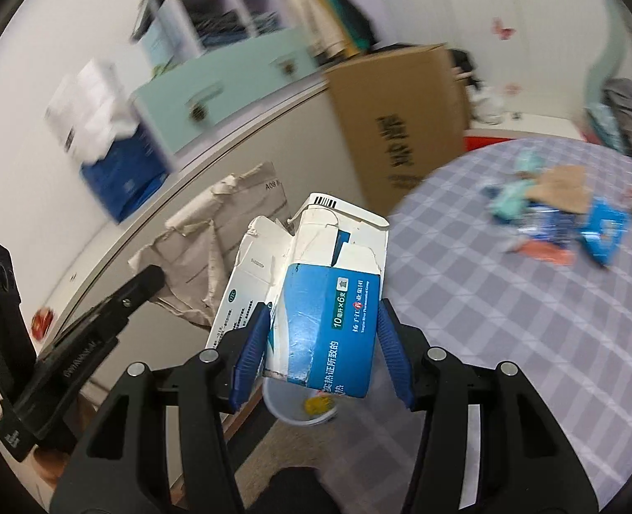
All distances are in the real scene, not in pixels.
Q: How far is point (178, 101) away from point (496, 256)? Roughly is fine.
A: About 81 centimeters apart.
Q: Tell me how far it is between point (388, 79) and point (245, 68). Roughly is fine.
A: Looks like 49 centimeters.
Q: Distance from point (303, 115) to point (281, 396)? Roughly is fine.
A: Around 94 centimeters.
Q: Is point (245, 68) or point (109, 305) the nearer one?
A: Going with point (109, 305).
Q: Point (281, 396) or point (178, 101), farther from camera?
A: Looks like point (281, 396).
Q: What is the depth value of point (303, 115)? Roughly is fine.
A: Estimated at 81 centimeters.
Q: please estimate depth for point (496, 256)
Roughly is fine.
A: About 18 centimeters.
